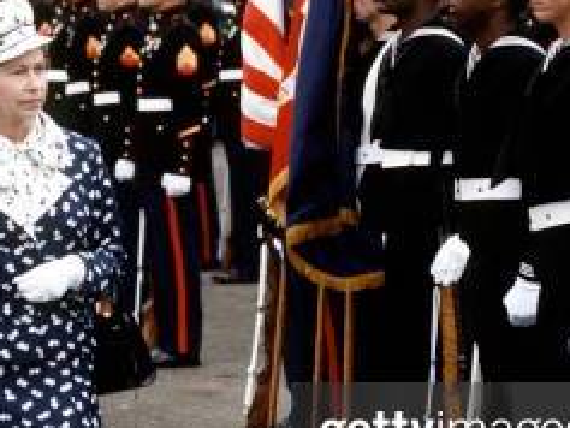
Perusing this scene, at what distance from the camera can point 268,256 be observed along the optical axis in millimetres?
27754

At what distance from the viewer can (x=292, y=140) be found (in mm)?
24011

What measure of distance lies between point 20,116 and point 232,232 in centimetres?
2456

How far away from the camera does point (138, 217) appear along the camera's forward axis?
107ft

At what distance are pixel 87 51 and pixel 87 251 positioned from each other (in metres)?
18.1

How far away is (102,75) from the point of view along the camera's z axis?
3265cm

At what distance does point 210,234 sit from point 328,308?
15027mm

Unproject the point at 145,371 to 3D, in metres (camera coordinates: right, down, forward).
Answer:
(-0.39, 0.44, 16.02)

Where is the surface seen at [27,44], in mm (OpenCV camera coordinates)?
(-705, -465, 15823)

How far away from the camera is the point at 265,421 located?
27136 mm

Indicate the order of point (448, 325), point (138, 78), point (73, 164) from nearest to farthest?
1. point (73, 164)
2. point (448, 325)
3. point (138, 78)

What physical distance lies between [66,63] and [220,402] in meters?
5.18

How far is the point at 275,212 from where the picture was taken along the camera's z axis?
24.9m

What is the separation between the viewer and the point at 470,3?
19.9 meters

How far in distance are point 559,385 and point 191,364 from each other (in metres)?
15.2

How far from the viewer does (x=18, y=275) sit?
51.7 feet

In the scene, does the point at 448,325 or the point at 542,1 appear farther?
the point at 448,325

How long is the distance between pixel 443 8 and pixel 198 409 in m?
6.69

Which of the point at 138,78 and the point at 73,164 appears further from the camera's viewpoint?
the point at 138,78

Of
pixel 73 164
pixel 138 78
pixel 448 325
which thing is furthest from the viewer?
pixel 138 78

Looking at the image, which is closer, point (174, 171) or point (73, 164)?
point (73, 164)

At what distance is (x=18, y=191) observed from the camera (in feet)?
51.9

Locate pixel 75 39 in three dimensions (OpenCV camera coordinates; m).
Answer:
(-1.24, -1.03, 34.24)
